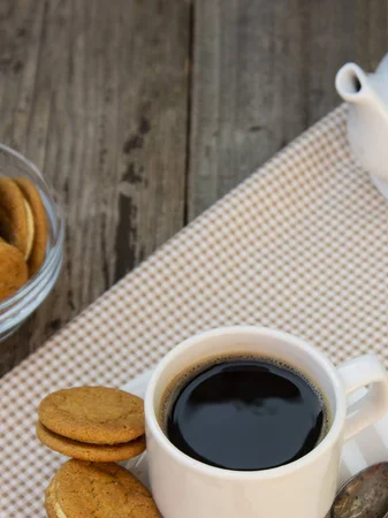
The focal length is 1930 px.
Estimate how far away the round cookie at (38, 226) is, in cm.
95.9
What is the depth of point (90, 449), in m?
0.830
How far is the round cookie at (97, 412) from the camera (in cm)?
84.2
